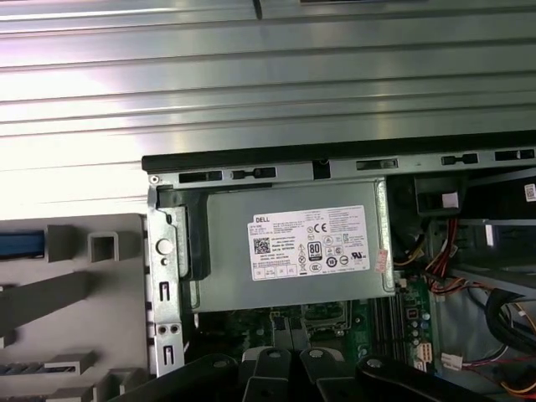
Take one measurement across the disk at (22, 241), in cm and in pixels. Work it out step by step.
Real size ≈ 2.3 cm
Endpoints: (22, 232), (22, 257)
Size in the image = 257 − 232 = 25 px
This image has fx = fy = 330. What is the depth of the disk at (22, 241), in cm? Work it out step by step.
Depth = focal length × real size / size in the image = 330 × 2.3 / 25 = 30.4 cm
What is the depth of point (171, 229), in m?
0.200
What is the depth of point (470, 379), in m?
0.362
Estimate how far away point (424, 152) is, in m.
0.211
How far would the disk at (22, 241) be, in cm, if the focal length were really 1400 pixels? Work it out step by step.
Depth = focal length × real size / size in the image = 1400 × 2.3 / 25 = 128.8 cm
